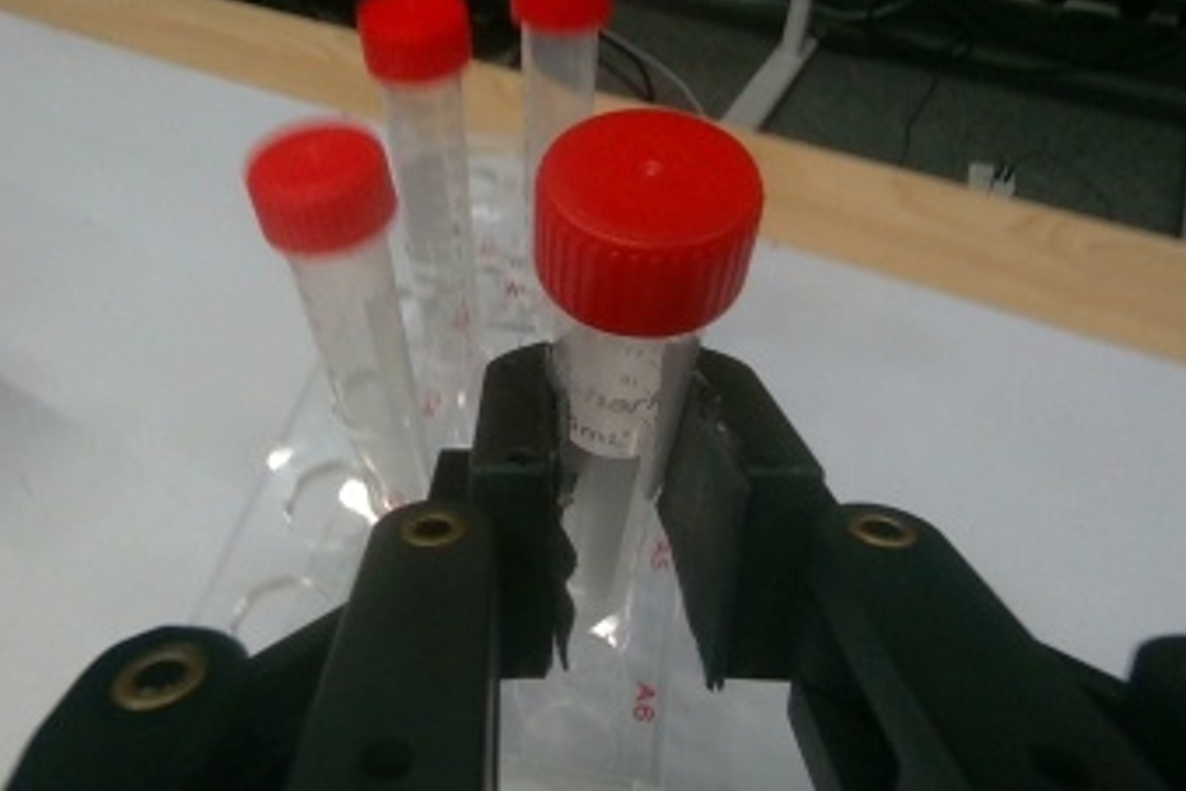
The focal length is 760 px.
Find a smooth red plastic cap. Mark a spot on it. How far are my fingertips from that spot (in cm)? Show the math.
Where the fingertips would meet: pixel (597, 414), depth ~ 11.2 cm
Smooth red plastic cap: pixel (411, 12), depth ~ 14.1 cm
Forward = object depth - fingertip depth = 14.1 - 11.2 = 2.9 cm
Right of the fingertips ~ -3.2 cm
Down from the fingertips ~ -7.3 cm
Distance = sqrt(forward**2 + right**2 + down**2) = sqrt(2.9**2 + (-3.2)**2 + (-7.3)**2) = 8.5 cm
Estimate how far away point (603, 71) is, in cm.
155.2
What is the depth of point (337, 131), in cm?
11.3
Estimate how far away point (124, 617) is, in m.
0.199
